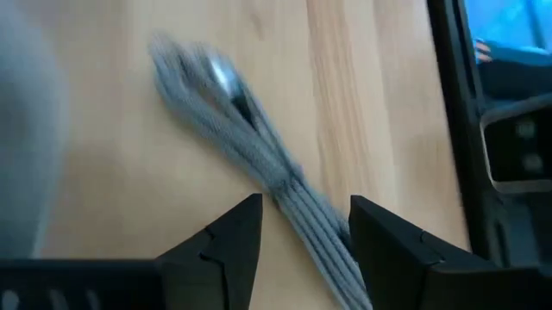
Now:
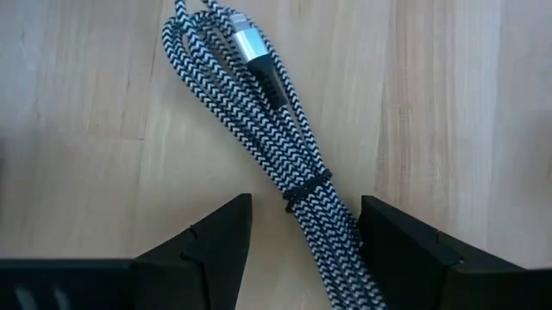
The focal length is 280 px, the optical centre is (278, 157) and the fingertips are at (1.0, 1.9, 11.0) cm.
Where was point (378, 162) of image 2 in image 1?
[321, 172]
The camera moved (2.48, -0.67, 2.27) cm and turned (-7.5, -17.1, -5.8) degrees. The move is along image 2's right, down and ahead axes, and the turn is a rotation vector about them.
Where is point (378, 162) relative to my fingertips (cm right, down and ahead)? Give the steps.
In image 1: (321, 172)
Lens distortion: small
Corrected for the turn = (321, 172) rotated by (7.5, 17.1, 5.8) degrees = (414, 144)
Disparity in x = 414 − 378 = 36 px
Pixels from centre = 414 − 278 = 136 px
Depth = (focal length × move right − pixels from centre × move ahead) ÷ disparity = (280 × 2.48 − 136 × 2.27) ÷ 36 = (694.4 − 308.72) ÷ 36 = 385.68 ÷ 36 = 10.7 cm
Right of the camera = (x − centre x) × depth ÷ focal length = (378 − 278) × 10.7 ÷ 280 = 3.8 cm
Down from the camera = (y − centre y) × depth ÷ focal length = (162 − 157) × 10.7 ÷ 280 = 0.2 cm
Offset = (right, down, depth) − fingertips = (3.8, 0.2, 10.7) − (1.0, 1.9, 11.0) = (2.8, -1.7, -0.3) cm
Between the fingers? maybe
